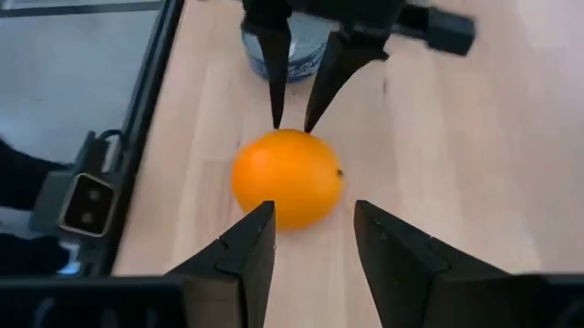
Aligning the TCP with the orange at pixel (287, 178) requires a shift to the left.
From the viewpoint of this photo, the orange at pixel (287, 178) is 18.8 centimetres away.
